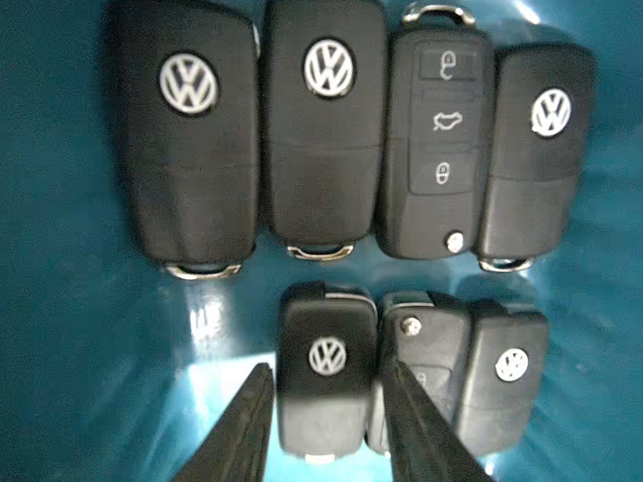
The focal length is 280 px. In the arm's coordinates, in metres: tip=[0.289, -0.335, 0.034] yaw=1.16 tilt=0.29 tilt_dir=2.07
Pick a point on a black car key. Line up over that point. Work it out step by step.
Black car key: at (184, 44)
Where the gripper would land: (324, 380)
Gap right in the image ≈ -0.033 m
Gap up in the image ≈ 0.094 m
Image right, in the arm's axes = (cos(yaw), sin(yaw)) = (cos(1.16), sin(1.16)) = (0.399, 0.917)
Image up, in the arm's axes = (-sin(yaw), cos(yaw)) = (-0.917, 0.399)
Move = gap right × image right + gap up × image up = -0.033 × (0.399, 0.917) + 0.094 × (-0.917, 0.399) = (-0.099, 0.007) m
Target = tip + move = (0.289, -0.335) + (-0.099, 0.007) = (0.190, -0.328) m
Length of the move = √((-0.099)² + 0.007²) = 0.099 m
Lined up before moving (within 0.02 m)? 0.099 ≥ 0.02, so no
